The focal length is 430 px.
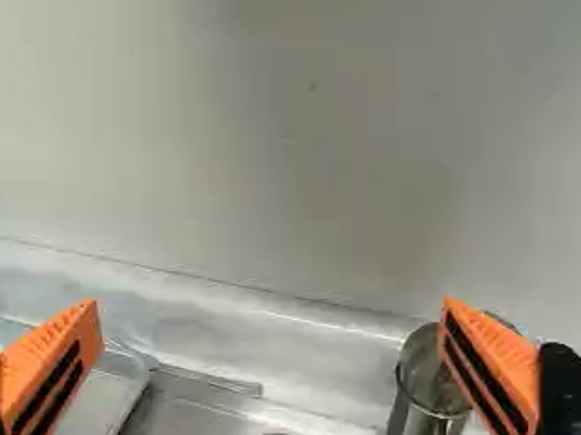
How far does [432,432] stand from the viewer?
0.820 feet

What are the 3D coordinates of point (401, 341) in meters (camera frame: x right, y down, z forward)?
(0.091, 0.102, 0.359)

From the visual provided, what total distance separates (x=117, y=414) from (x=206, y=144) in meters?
0.255

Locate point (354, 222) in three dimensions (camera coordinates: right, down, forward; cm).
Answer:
(4.8, 0.5, 32.8)

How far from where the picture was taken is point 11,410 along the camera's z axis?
0.115 metres

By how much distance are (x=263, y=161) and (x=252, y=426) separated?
238 millimetres

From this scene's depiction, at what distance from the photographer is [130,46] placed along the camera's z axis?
0.288 metres

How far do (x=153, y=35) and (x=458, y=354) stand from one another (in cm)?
25.8

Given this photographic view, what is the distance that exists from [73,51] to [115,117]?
53 mm

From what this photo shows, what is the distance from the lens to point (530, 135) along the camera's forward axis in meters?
0.261

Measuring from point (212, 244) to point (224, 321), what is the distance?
0.074 metres

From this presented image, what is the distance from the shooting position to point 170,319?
16.14 inches

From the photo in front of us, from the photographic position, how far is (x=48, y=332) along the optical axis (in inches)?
5.67

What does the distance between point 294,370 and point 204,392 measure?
0.089 m

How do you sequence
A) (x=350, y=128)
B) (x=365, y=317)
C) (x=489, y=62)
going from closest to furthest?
1. (x=489, y=62)
2. (x=350, y=128)
3. (x=365, y=317)

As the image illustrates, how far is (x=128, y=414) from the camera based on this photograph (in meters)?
0.379

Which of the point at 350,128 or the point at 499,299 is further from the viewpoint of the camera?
the point at 499,299

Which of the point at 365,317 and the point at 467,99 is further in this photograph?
the point at 365,317

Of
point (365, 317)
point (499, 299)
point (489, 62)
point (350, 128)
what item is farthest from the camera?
point (365, 317)

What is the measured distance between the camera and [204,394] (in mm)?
406

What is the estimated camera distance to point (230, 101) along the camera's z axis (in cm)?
29.4

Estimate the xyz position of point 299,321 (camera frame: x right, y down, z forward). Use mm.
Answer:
(7, 90, 374)

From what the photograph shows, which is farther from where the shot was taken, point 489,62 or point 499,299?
point 499,299
